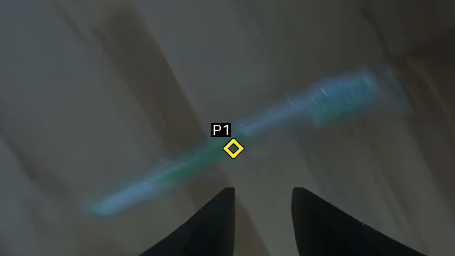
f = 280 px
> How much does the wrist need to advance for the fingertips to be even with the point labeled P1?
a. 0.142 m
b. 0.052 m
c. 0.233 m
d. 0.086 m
b.
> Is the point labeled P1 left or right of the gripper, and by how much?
0.016 m to the left
